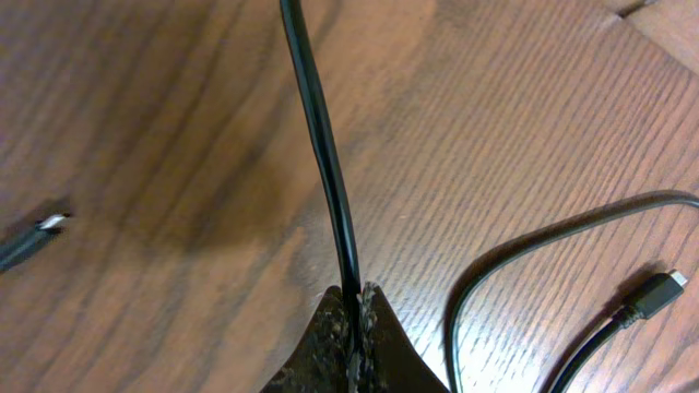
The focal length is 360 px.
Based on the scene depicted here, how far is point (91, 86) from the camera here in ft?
0.423

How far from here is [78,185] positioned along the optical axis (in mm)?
128

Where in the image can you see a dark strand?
(545,238)

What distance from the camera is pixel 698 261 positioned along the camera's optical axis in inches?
6.44

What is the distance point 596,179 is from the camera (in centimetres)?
15.7

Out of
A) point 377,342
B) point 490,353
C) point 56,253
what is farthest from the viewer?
point 490,353

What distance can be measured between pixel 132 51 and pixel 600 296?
0.717 ft

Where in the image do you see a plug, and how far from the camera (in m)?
[655,294], 0.155 m

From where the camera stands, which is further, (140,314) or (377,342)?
(140,314)

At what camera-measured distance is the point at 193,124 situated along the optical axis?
0.439 feet

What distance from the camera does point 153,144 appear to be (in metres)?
0.132

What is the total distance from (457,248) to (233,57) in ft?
0.386

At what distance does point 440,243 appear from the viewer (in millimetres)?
147

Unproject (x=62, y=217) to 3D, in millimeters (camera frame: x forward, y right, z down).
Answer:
(127, -103, 8)

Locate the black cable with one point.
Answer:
(330, 186)

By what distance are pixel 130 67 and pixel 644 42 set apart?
21.9 centimetres

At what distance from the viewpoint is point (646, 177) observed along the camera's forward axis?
160 mm

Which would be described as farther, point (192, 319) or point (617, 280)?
point (617, 280)

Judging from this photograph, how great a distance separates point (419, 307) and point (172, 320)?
97 mm

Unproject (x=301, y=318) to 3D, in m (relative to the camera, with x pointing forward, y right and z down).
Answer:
(0.139, -0.017, 0.049)
